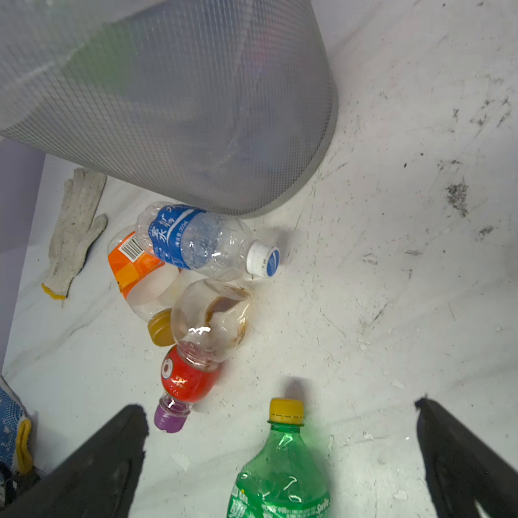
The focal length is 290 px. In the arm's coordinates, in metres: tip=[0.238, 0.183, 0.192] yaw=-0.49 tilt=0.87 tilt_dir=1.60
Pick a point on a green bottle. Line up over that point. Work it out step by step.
Green bottle: pixel (280, 475)
Where the gripper would land: (382, 365)
Error right in the picture ≈ -0.075 m
Error up in the picture ≈ -0.074 m
Picture right, in the arm's axes = (cos(yaw), sin(yaw)) = (cos(-0.49), sin(-0.49)) = (0.882, -0.471)
Picture up, in the arm's axes = (-sin(yaw), cos(yaw)) = (0.471, 0.882)
Move = error right × picture right + error up × picture up = -0.075 × (0.882, -0.471) + (-0.074) × (0.471, 0.882) = (-0.101, -0.030) m
Goal = tip + move = (0.238, 0.183) + (-0.101, -0.030) = (0.137, 0.153) m
Length of the move = √((-0.101)² + (-0.030)²) = 0.105 m
Lined up before moving (within 0.02 m)? 0.105 ≥ 0.02, so no
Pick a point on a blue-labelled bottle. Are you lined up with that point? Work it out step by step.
Blue-labelled bottle: pixel (199, 242)
Where the gripper would land: (382, 365)
Error right in the picture ≈ -0.150 m
Error up in the picture ≈ 0.106 m
Picture right, in the arm's axes = (cos(yaw), sin(yaw)) = (cos(-0.49), sin(-0.49)) = (0.882, -0.471)
Picture up, in the arm's axes = (-sin(yaw), cos(yaw)) = (0.471, 0.882)
Move = error right × picture right + error up × picture up = -0.150 × (0.882, -0.471) + 0.106 × (0.471, 0.882) = (-0.082, 0.164) m
Goal = tip + move = (0.238, 0.183) + (-0.082, 0.164) = (0.156, 0.347) m
Length of the move = √((-0.082)² + 0.164²) = 0.183 m
Lined up (within 0.02 m)? 0.183 ≥ 0.02, so no
